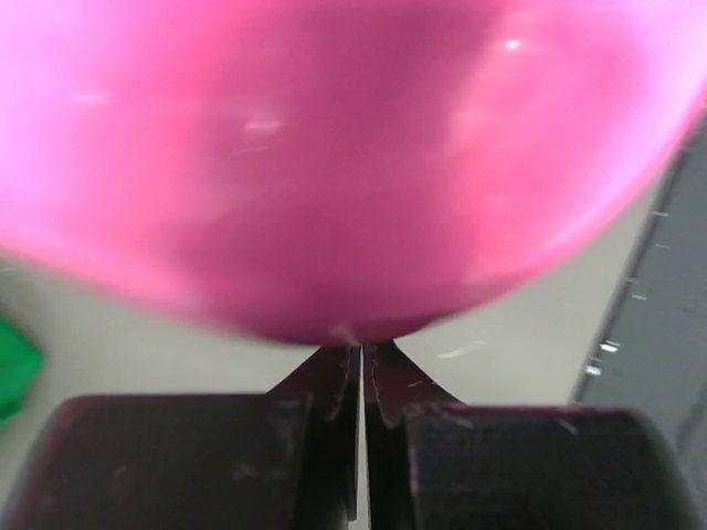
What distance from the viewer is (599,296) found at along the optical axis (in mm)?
236

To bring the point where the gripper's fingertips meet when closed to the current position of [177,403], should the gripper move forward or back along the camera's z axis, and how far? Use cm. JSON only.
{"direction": "back", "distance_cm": 11.5}

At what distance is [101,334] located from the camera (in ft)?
0.946

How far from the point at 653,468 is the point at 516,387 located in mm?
239

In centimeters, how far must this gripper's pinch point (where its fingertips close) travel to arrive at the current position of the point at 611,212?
16.4

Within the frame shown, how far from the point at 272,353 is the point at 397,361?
7.35 inches

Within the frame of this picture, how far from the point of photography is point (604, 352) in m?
0.240

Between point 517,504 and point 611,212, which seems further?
point 611,212

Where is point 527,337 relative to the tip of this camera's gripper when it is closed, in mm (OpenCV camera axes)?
(95, 22, 96)

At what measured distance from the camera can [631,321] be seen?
23.5 centimetres

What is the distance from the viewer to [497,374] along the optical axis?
25.2 cm

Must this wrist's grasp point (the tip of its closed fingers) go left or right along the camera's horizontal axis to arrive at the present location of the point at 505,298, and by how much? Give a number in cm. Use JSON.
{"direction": "right", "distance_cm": 8.2}

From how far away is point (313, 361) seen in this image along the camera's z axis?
0.327ft

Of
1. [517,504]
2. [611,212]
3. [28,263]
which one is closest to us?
[517,504]

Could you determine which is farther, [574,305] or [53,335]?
[53,335]

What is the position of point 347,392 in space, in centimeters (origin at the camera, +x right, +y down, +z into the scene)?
(-0.2, 2.4, 8.2)

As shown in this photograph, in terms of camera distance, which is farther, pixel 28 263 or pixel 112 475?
pixel 28 263

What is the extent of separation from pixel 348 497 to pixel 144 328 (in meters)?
0.258

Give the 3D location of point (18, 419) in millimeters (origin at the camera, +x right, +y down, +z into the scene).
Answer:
(-248, 112, 310)

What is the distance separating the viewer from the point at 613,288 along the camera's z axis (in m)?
0.234

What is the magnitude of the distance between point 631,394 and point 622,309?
50mm

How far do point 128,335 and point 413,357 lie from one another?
0.617 feet

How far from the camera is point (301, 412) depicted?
0.125 feet

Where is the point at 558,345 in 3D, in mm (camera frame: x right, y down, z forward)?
(113, 45, 244)

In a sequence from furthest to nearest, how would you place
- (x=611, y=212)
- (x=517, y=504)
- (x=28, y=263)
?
(x=28, y=263) > (x=611, y=212) > (x=517, y=504)

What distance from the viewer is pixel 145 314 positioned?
28.1 centimetres
